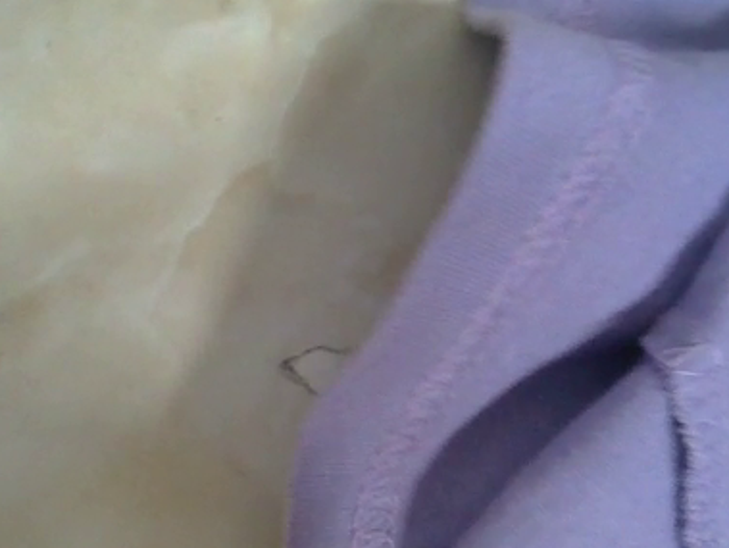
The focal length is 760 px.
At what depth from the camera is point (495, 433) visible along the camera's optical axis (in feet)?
0.362

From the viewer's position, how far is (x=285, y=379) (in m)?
0.109

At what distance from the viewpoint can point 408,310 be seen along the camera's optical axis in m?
0.100

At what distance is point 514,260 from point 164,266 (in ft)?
0.155

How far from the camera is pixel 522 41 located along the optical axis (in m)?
0.100

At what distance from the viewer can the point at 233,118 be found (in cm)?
10.9

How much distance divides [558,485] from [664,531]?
0.019m

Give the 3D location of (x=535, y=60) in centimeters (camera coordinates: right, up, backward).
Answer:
(2.1, 2.6, -9.9)

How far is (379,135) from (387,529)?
2.24 inches

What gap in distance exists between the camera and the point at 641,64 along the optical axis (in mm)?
105

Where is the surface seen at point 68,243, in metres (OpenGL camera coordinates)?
(-0.040, 0.004, -0.100)

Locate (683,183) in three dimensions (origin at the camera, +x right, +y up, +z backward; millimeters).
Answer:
(43, 12, -108)

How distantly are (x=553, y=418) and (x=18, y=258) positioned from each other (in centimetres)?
7.9

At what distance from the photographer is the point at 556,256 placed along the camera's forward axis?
10.3cm

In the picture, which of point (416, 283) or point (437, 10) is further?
point (437, 10)

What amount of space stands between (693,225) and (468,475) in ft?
0.152

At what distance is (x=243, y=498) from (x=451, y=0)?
3.18 inches

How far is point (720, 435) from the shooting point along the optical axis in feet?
0.362

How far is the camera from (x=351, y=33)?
0.378ft
